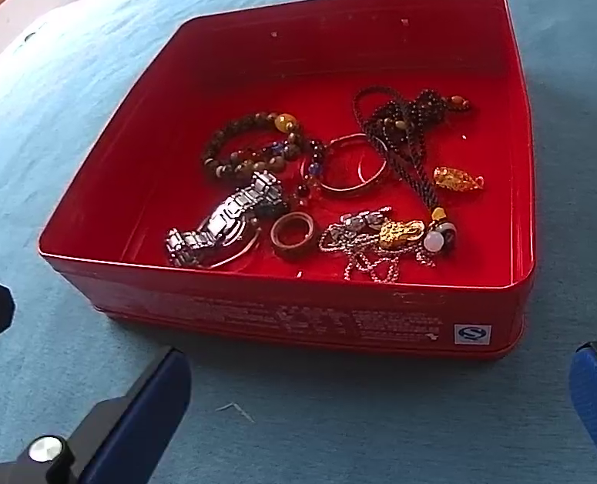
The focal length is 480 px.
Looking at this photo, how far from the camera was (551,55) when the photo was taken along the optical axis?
306 millimetres

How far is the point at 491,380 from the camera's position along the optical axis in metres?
0.196

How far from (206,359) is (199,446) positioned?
0.155ft

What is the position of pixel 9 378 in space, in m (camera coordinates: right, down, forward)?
(-0.202, 0.094, 0.274)

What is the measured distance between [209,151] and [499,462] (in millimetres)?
266

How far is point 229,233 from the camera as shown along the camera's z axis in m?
0.277

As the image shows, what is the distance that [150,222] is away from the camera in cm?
31.7

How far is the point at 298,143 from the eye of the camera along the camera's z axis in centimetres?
30.2

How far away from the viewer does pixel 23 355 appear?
0.281 metres

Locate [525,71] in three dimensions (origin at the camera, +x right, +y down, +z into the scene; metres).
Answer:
(0.164, -0.125, 0.302)

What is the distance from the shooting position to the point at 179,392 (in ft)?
0.358

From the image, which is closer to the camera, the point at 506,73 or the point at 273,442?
the point at 273,442

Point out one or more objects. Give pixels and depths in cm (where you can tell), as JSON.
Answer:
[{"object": "brown bead bracelet", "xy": [248, 146]}, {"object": "red tin box", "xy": [303, 307], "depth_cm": 19.3}, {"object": "brown ring", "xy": [293, 237]}, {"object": "dark cord necklace", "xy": [404, 120]}, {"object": "silver watch", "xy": [226, 223], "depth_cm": 27.9}, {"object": "bangle", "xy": [355, 168]}]

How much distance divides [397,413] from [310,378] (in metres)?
0.045

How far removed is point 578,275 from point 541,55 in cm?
19.6

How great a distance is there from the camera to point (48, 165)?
0.408 metres

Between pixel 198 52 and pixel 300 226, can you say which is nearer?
pixel 300 226

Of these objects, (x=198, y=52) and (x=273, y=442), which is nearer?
(x=273, y=442)
